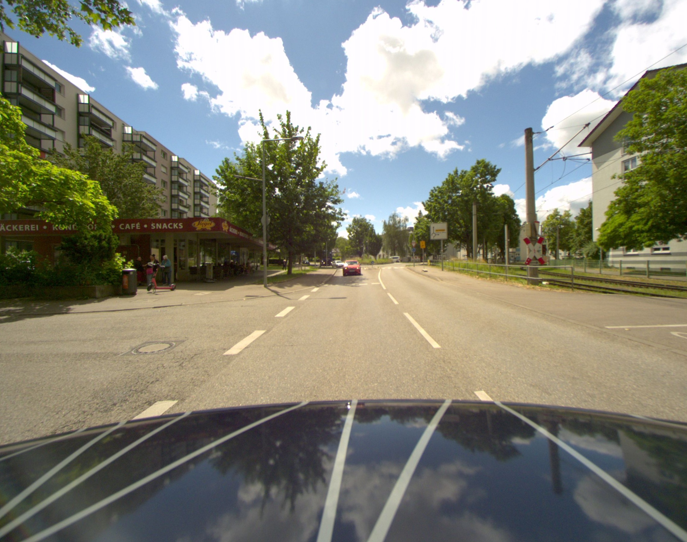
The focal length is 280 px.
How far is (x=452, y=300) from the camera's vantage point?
33.2ft

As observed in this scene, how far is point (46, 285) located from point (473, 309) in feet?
49.9

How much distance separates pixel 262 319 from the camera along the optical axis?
26.5 feet

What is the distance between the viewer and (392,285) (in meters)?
16.0

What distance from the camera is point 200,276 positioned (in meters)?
18.1

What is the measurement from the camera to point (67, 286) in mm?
10900

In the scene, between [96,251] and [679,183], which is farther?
[679,183]

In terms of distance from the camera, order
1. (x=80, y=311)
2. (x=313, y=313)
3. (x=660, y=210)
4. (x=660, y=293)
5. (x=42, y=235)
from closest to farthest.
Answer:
(x=313, y=313), (x=80, y=311), (x=660, y=293), (x=42, y=235), (x=660, y=210)

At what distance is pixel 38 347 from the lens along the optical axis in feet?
19.3

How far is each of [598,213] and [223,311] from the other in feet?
127

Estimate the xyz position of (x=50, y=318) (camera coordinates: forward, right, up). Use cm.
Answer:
(872, -872, -140)

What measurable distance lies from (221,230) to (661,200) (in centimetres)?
2533

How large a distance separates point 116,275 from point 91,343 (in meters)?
7.18

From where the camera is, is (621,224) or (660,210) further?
(621,224)

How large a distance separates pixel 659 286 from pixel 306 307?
677 inches

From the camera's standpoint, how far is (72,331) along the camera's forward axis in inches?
282

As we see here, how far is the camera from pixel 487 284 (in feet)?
47.9

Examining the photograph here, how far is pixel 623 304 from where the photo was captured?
806cm

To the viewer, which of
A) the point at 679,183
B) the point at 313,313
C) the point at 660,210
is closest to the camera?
the point at 313,313

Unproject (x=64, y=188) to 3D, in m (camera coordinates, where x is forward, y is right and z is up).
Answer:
(10.82, -10.50, 3.11)

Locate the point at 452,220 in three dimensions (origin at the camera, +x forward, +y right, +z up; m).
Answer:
(36.47, 14.73, 6.72)

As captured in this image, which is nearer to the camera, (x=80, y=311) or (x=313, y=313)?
(x=313, y=313)

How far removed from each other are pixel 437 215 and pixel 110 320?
39826 millimetres
